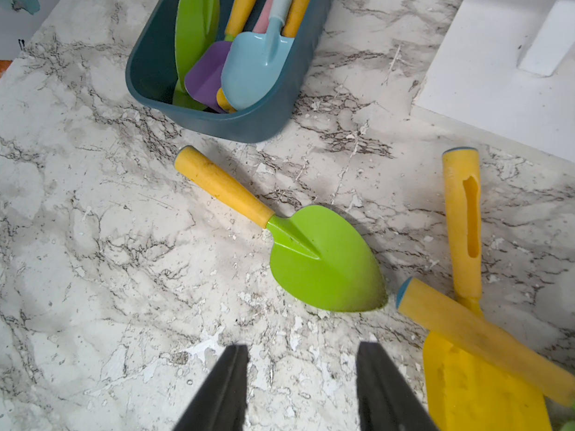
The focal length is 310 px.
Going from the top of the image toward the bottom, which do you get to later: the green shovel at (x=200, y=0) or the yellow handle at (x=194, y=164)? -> the yellow handle
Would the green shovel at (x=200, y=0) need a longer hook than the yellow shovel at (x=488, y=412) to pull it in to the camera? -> yes
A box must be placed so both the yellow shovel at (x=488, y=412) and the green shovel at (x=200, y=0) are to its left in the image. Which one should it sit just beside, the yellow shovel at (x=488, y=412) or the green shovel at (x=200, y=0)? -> the yellow shovel
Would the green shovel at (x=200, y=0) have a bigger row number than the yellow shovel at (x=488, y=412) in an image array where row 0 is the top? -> no
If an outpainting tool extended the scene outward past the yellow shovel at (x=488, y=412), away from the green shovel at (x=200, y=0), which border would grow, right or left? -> right
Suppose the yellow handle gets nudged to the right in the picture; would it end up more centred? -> yes
